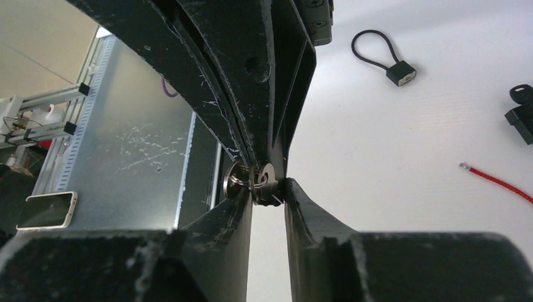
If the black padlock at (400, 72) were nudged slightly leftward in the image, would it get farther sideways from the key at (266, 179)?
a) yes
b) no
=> b
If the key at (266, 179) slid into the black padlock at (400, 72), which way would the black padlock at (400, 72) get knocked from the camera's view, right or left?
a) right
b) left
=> a
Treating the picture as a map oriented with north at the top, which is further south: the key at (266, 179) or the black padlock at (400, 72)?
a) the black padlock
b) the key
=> b
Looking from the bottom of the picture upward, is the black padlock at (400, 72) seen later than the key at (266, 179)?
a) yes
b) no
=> a
